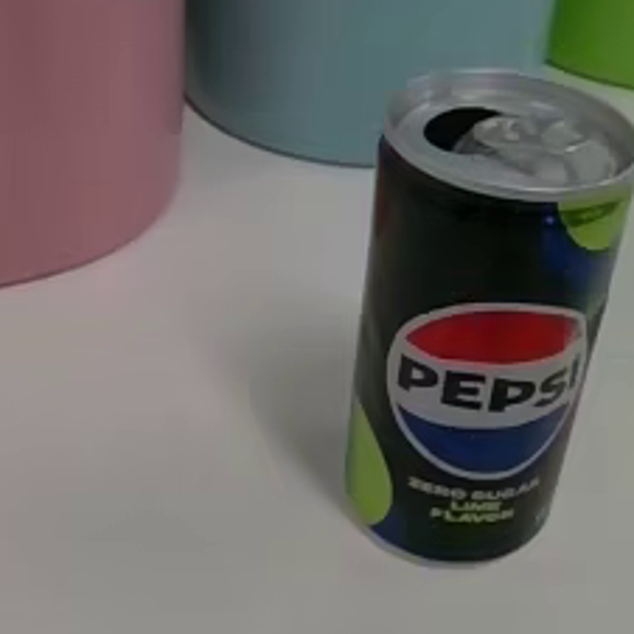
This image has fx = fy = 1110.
Does the can seen at (495, 237) measure more than 7 centimetres in width?
Answer: no
Does the can seen at (495, 237) need to be pushed right or left to be horizontally centred in the photo?
Answer: left
